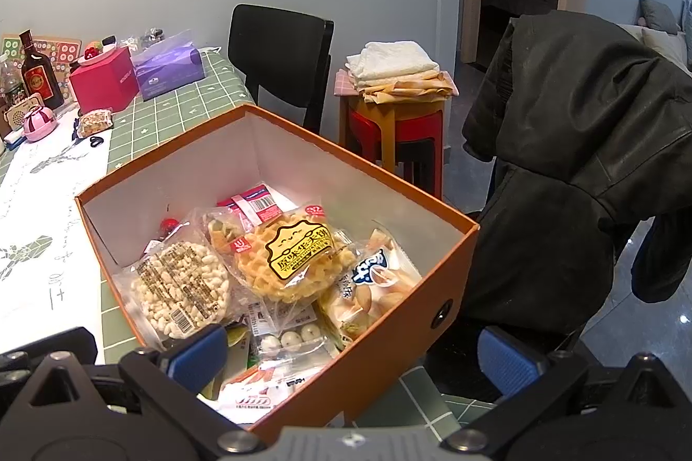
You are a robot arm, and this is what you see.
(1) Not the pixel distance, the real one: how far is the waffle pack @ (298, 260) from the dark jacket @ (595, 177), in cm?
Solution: 44.4 cm.
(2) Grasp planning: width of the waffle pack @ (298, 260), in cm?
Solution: 9.5 cm.
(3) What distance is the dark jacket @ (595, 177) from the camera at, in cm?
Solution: 47.9 cm.
